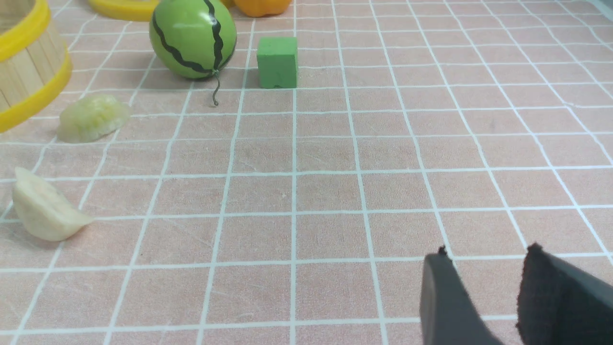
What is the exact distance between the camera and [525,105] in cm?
39.0

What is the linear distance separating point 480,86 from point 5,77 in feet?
1.363

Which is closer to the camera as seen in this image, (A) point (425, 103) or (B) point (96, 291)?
(B) point (96, 291)

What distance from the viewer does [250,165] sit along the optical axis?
339 mm

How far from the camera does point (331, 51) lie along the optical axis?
1.563 feet

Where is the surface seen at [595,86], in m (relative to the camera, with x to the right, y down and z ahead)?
(0.270, -0.087, 0.410)

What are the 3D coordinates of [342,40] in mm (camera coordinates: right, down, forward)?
(38, -156, 493)

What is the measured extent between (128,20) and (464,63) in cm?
40.1

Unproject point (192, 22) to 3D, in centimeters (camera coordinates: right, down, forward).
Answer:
(-10.2, -13.8, 38.4)

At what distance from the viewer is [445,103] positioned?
0.396 metres

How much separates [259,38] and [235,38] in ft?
0.270

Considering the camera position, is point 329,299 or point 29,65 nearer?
point 329,299

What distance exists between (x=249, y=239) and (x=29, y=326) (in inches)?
5.14

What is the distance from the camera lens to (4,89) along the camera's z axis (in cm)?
35.6

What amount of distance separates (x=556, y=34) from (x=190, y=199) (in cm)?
44.2

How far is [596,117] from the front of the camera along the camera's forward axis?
37.4cm

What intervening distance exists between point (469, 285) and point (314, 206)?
111 millimetres

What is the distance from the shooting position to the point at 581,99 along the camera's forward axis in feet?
1.298

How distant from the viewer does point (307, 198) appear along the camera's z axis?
0.310 metres

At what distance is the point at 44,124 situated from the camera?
0.381 meters
